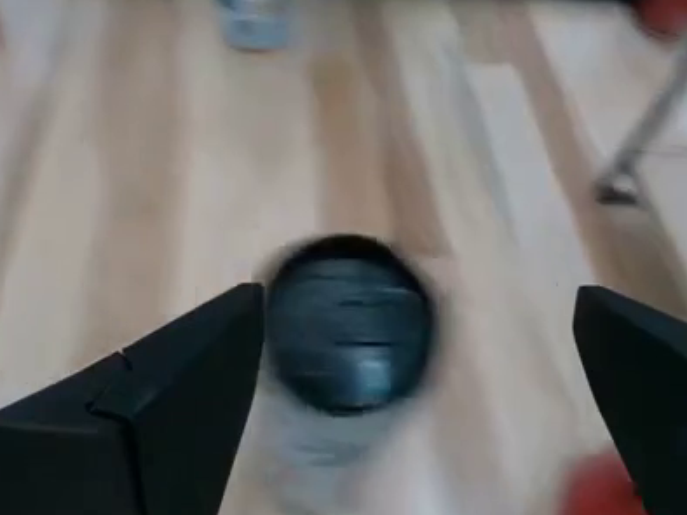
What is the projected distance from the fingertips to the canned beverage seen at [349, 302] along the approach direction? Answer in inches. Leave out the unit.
1.7
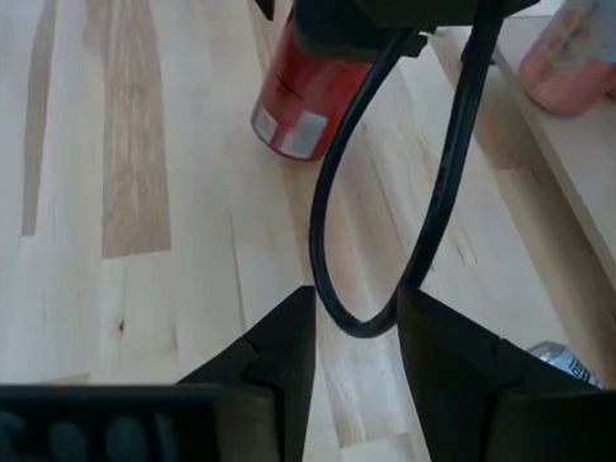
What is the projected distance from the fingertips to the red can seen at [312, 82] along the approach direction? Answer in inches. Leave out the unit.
6.4
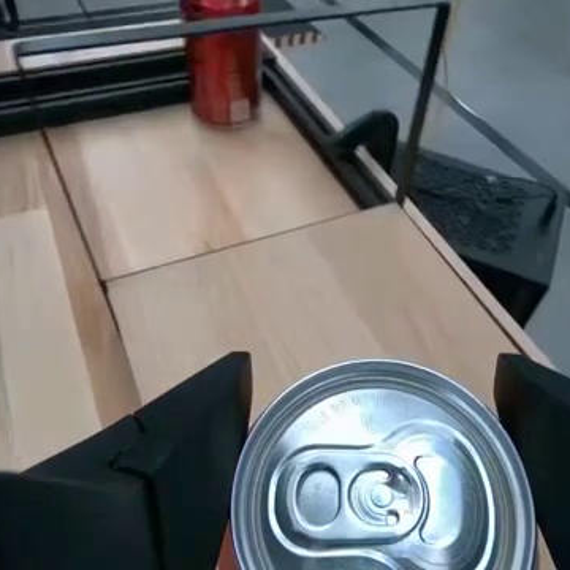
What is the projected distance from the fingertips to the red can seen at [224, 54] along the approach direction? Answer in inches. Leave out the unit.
14.4
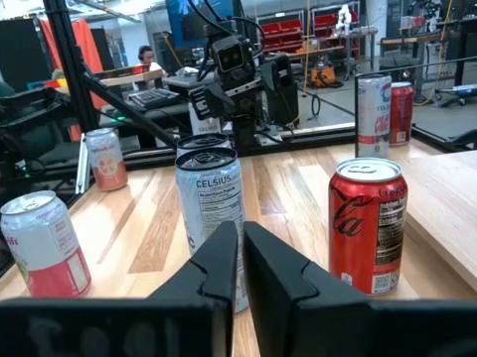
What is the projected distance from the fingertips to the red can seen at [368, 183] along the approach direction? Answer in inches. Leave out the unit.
6.1
